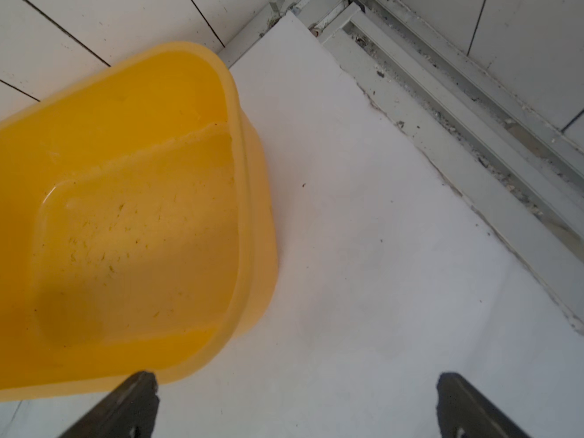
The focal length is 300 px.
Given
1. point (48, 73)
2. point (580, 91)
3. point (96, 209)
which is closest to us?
point (580, 91)

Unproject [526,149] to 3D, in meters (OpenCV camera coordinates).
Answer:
(0.148, -0.041, 0.184)

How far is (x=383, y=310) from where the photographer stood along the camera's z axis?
16.2 cm

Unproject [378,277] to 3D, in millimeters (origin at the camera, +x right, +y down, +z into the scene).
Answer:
(49, 31, 167)

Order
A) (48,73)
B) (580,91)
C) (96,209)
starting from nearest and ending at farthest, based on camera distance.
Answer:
(580,91) < (48,73) < (96,209)

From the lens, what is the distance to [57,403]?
225mm

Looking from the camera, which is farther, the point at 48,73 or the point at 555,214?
the point at 48,73

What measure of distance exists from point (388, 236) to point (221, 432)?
14.7 centimetres

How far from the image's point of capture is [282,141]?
206mm

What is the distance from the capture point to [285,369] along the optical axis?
0.569 ft

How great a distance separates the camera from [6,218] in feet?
0.80

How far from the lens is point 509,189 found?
0.571ft

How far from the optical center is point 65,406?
222mm

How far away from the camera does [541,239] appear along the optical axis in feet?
0.52

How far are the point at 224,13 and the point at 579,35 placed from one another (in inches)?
9.10

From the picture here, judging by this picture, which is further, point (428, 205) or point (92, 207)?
point (92, 207)

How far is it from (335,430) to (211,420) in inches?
3.02

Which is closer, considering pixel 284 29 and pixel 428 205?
pixel 428 205

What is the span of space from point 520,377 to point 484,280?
0.141 ft

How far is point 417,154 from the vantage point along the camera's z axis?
0.569 feet

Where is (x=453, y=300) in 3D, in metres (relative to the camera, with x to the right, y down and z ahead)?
(0.084, 0.040, 0.152)

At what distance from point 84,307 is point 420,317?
24.2 centimetres

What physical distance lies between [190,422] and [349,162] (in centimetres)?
18.1
